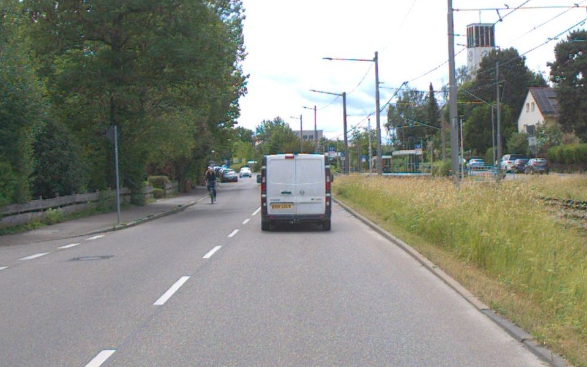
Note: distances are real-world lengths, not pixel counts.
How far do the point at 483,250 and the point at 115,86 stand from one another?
2836cm

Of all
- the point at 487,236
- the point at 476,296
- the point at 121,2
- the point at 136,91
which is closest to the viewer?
the point at 476,296

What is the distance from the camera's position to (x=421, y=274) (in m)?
14.3

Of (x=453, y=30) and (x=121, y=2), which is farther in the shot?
(x=121, y=2)

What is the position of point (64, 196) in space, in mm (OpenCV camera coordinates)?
(-7708, 418, 33564)

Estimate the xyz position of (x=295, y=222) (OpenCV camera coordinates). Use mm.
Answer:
(61, 919, 24790)

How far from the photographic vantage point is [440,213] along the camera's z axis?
61.9 ft

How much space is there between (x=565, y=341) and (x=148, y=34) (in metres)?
33.4

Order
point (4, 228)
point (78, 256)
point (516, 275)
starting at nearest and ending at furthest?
point (516, 275) → point (78, 256) → point (4, 228)

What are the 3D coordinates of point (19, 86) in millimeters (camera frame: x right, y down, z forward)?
(-7724, -2605, 28120)

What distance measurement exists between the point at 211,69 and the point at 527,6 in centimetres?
1301

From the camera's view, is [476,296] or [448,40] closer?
[476,296]

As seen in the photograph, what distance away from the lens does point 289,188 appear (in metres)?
24.9

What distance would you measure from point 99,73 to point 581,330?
34.1 meters

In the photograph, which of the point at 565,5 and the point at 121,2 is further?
the point at 121,2

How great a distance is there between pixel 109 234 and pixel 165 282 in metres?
13.9

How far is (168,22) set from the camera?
4192 cm

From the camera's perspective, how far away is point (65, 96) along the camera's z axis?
4175cm

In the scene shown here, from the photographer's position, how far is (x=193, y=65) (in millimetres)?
41084

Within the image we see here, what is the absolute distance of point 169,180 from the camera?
61.3 meters

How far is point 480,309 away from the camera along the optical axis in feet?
35.3

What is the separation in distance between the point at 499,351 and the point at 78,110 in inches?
1553

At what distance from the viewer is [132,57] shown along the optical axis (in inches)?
1683
